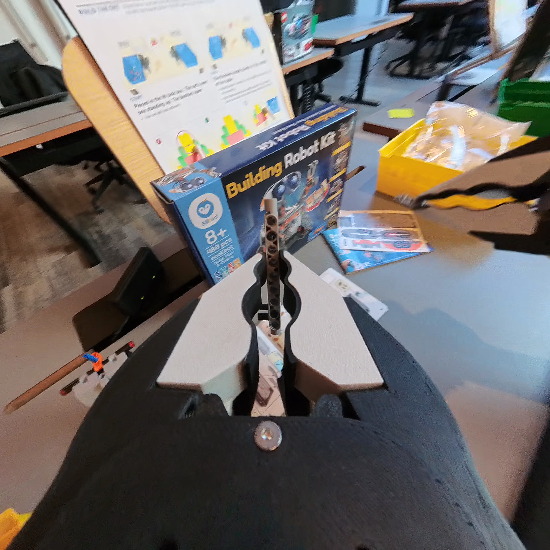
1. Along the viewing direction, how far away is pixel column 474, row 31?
approximately 3.239 m
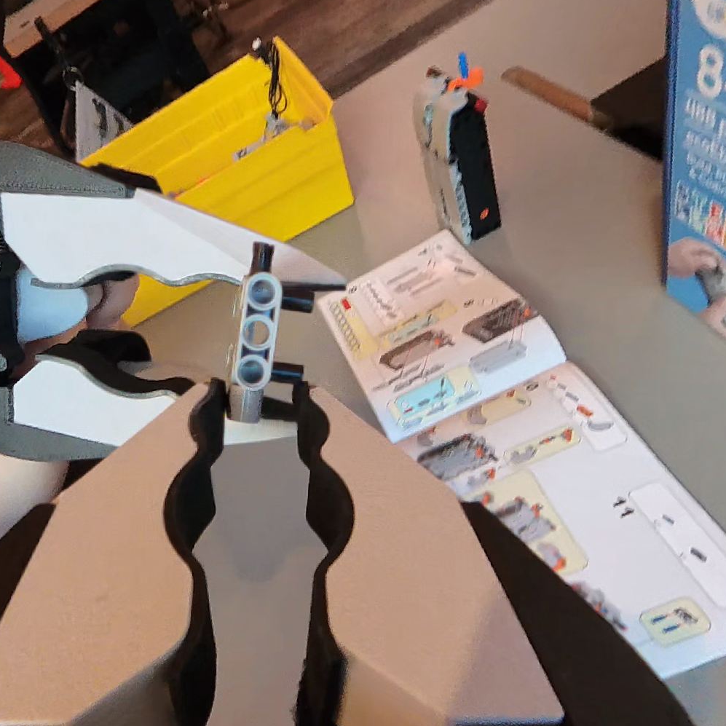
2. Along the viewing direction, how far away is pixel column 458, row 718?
approximately 0.062 m
